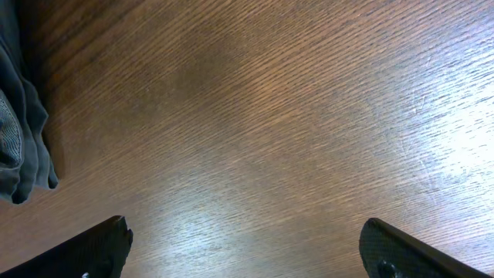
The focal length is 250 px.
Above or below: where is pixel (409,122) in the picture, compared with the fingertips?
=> above
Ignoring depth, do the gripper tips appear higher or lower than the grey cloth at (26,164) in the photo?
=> lower
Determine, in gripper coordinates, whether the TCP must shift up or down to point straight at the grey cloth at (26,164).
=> down
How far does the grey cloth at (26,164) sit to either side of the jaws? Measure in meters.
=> left by 0.193 m
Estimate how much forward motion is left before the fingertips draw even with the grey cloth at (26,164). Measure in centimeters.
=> 11.5 cm
